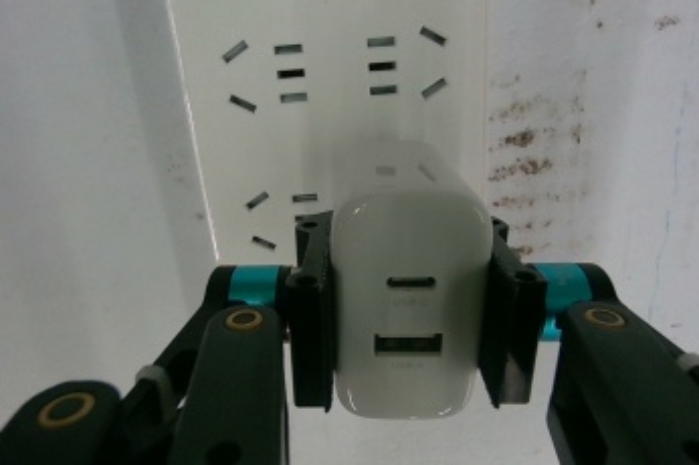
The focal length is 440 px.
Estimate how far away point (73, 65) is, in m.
0.143
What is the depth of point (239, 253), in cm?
13.7
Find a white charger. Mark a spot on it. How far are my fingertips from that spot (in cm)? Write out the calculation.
Where the fingertips would meet: at (385, 247), depth ≈ 11.2 cm
White charger: at (413, 227), depth ≈ 8.0 cm
Forward = object depth - fingertip depth = 8.0 - 11.2 = -3.2 cm
Right of the fingertips ≈ 0.3 cm
Down from the fingertips ≈ -0.5 cm
Straight-line distance = sqrt(forward^2 + right^2 + down^2) = sqrt((-3.2)^2 + 0.3^2 + (-0.5)^2) = 3.3 cm
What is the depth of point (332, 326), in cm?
8.7
